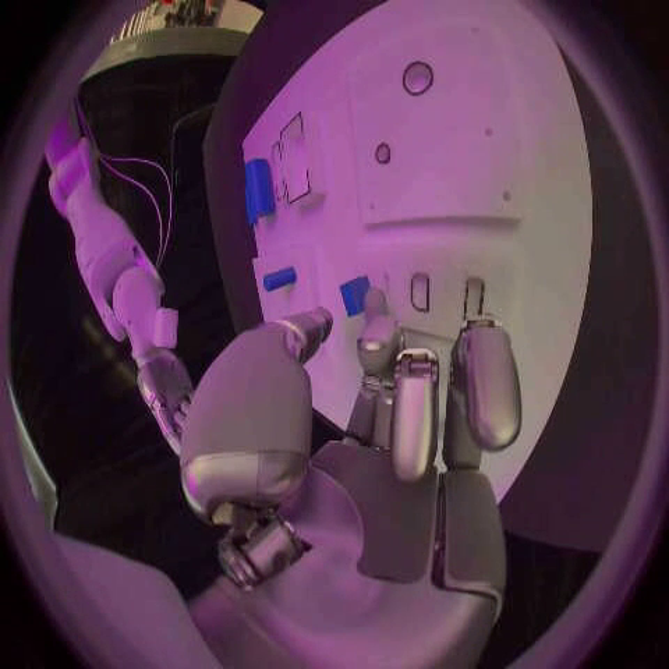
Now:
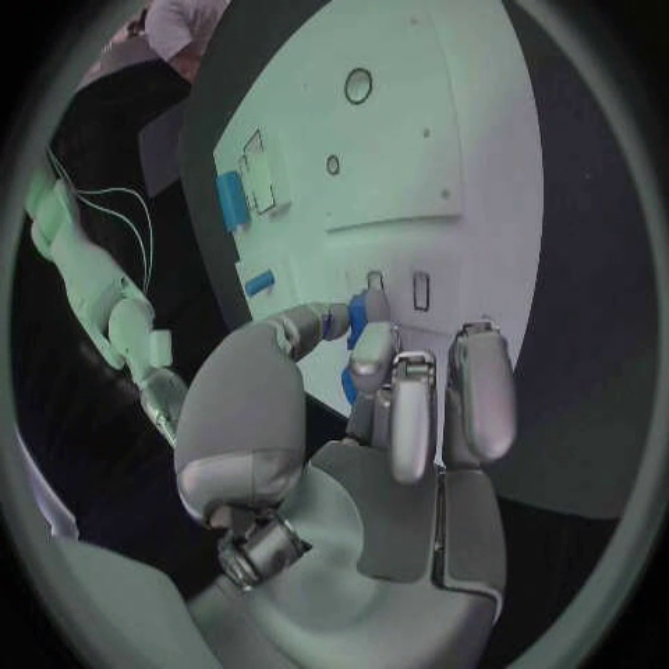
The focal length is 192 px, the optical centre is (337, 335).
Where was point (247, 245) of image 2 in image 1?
[269, 239]
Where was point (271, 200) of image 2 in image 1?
[305, 187]
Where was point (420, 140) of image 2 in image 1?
[481, 138]
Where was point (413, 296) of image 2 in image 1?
[463, 304]
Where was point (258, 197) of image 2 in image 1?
[290, 185]
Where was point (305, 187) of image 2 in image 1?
[346, 177]
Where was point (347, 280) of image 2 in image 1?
[386, 281]
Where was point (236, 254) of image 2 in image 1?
[254, 248]
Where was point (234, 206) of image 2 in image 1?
[261, 194]
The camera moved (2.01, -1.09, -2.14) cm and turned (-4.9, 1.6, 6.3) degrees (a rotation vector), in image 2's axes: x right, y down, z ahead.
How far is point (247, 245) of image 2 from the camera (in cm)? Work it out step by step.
In image 1: (269, 239)
Lens distortion: too large to triangulate
Depth by eye ≈ 26.9 cm
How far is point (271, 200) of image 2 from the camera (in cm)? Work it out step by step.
In image 1: (305, 187)
Lens distortion: too large to triangulate
Depth by eye ≈ 16.1 cm
